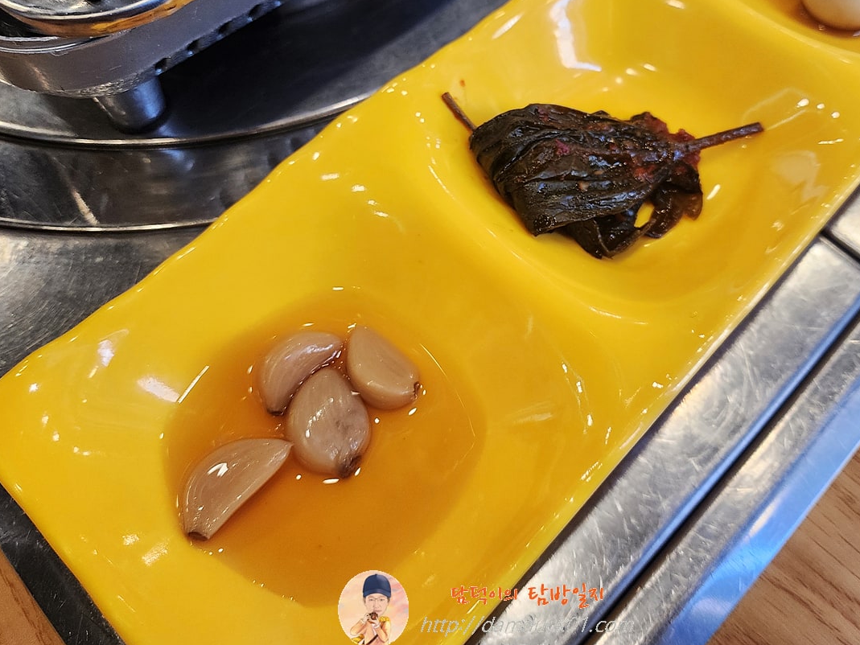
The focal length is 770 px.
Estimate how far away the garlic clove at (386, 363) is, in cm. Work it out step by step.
Edge pixels: (350, 333), (415, 399)
Actual size ≈ 2.4 cm
Apparent size = √((415 - 350)² + (399 - 333)²) = 93 px
Depth = focal length · actual size / apparent size = 770 · 2.4 / 93 = 19.9 cm
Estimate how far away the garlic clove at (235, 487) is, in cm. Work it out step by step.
Edge pixels: (185, 532), (280, 439)
Actual size ≈ 3.2 cm
Apparent size = √((280 - 185)² + (532 - 439)²) = 133 px
Depth = focal length · actual size / apparent size = 770 · 3.2 / 133 = 18.5 cm
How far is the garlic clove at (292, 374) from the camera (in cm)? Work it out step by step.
Edge pixels: (334, 334), (265, 408)
Actual size ≈ 2.6 cm
Apparent size = √((334 - 265)² + (408 - 334)²) = 101 px
Depth = focal length · actual size / apparent size = 770 · 2.6 / 101 = 19.8 cm
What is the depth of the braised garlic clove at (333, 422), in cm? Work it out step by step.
Edge pixels: (328, 366), (328, 477)
Actual size ≈ 2.7 cm
Apparent size = 477 - 366 = 111 px
Depth = focal length · actual size / apparent size = 770 · 2.7 / 111 = 18.7 cm
